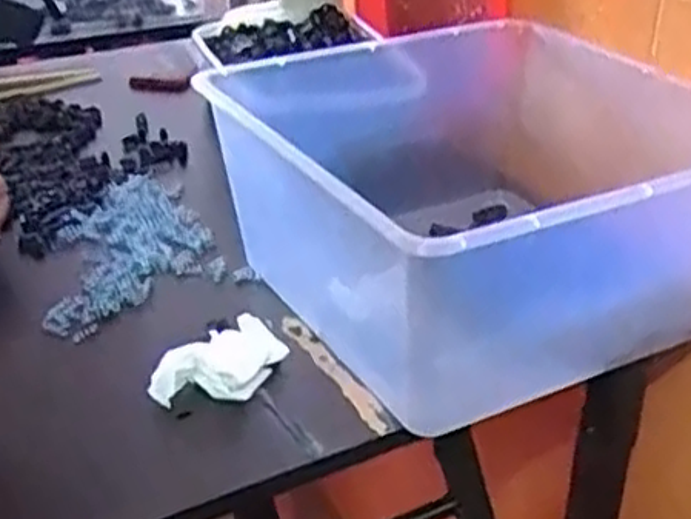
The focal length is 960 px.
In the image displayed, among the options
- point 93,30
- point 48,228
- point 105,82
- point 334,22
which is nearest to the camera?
point 48,228

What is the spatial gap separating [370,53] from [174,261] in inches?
8.31

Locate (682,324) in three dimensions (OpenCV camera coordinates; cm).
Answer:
(21.9, 4.2, 62.3)

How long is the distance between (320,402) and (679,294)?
0.760 feet

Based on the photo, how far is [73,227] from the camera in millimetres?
753

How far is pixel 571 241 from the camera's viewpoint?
0.505 meters

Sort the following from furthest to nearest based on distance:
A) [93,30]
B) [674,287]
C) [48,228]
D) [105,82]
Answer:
1. [93,30]
2. [105,82]
3. [48,228]
4. [674,287]

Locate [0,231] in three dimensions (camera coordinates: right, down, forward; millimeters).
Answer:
(-257, -20, 722)

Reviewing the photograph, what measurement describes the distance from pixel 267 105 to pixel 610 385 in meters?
0.325

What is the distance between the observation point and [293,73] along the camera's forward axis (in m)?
0.710

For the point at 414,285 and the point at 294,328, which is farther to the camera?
the point at 294,328

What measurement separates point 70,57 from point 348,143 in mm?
374

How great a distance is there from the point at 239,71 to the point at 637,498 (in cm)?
45.7

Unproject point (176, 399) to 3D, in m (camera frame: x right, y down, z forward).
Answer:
(-0.100, 0.083, 0.570)

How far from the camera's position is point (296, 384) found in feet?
1.947

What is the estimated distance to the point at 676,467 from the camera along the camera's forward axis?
755 millimetres

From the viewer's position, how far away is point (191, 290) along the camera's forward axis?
689 millimetres

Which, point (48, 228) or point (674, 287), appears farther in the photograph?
point (48, 228)

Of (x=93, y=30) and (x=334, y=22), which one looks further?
(x=93, y=30)

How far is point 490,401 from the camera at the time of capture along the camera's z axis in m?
0.556

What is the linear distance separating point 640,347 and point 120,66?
69.3cm

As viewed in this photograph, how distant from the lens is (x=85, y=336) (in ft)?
2.157

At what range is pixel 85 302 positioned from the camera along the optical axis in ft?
2.149
